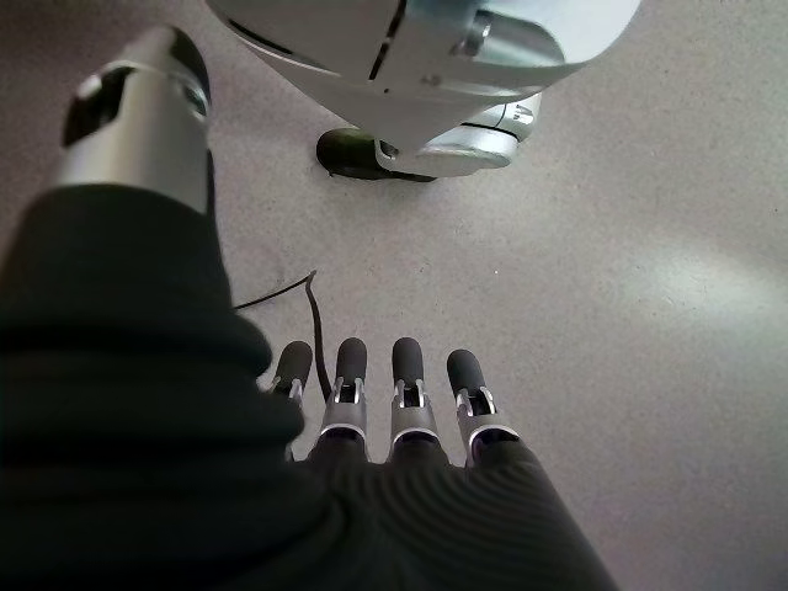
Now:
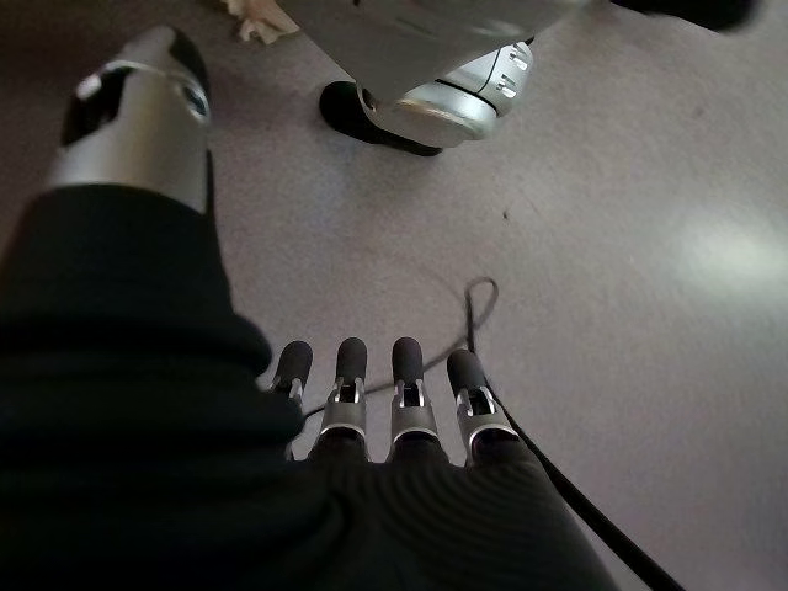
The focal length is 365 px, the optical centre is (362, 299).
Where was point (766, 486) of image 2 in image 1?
[585, 479]
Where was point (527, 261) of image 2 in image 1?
[344, 233]
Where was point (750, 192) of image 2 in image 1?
[566, 180]
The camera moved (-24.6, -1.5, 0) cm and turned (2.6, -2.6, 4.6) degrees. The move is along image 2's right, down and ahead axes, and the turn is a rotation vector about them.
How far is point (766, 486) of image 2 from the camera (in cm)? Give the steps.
Match in image 1: (585, 479)
Lens distortion: too large to triangulate
Depth ~ 58.6 cm
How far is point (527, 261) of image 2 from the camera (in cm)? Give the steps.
Match in image 1: (344, 233)
Lens distortion: small
Corrected for the turn = (344, 233) rotated by (-2.6, 2.6, -4.6) degrees = (356, 251)
Shift in x = 356 - 527 = -171 px
Pixels from centre = 356 - 362 = -6 px
Depth = (focal length * move right - pixels from centre * move ahead) / shift = (365 * (-24.6) - (-6) * 0) / (-171) = (-8979 - 0) / (-171) = -8979 / (-171) = 52.5 cm
